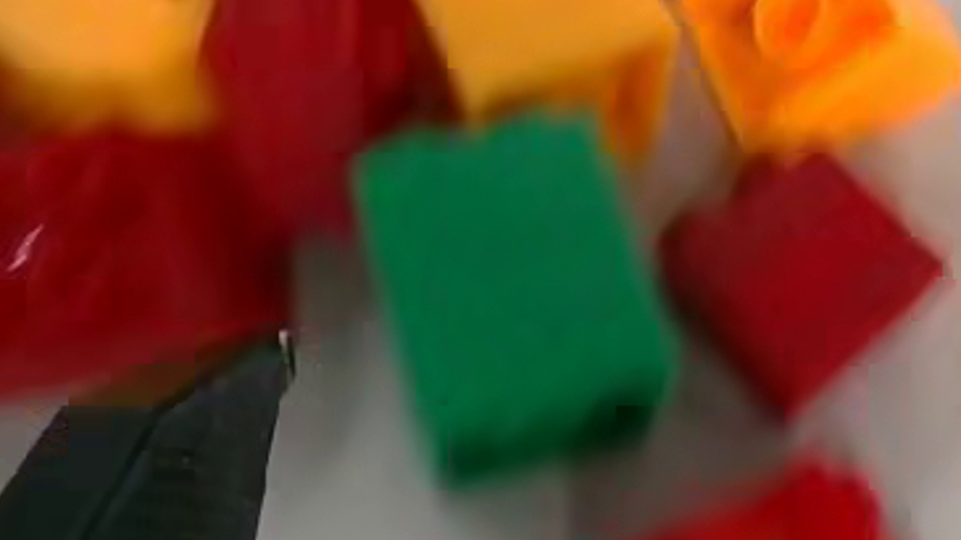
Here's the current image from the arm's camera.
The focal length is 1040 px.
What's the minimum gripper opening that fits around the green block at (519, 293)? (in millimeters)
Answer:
30
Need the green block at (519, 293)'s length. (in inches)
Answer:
1.7
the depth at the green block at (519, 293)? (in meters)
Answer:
0.123
